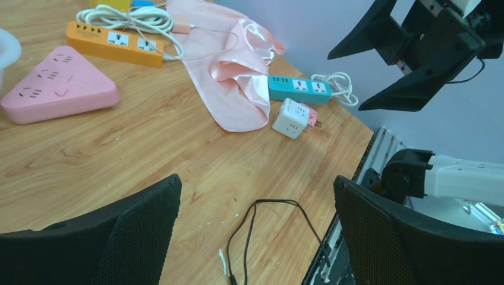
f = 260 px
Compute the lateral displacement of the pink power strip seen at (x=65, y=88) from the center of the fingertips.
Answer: left by 27.2 cm
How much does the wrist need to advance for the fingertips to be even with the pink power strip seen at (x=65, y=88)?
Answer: 20.4 cm
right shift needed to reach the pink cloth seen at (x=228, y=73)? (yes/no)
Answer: no
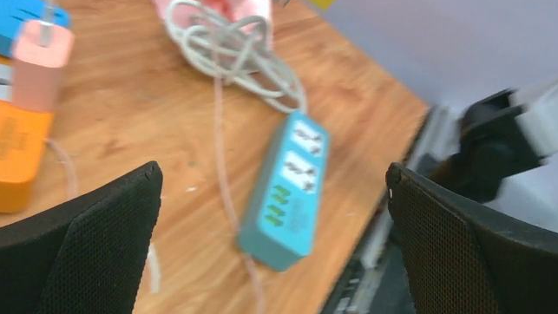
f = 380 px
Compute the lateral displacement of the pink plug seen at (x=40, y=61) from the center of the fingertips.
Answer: left by 14.0 cm
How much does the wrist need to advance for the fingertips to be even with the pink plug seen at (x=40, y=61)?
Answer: 8.5 cm
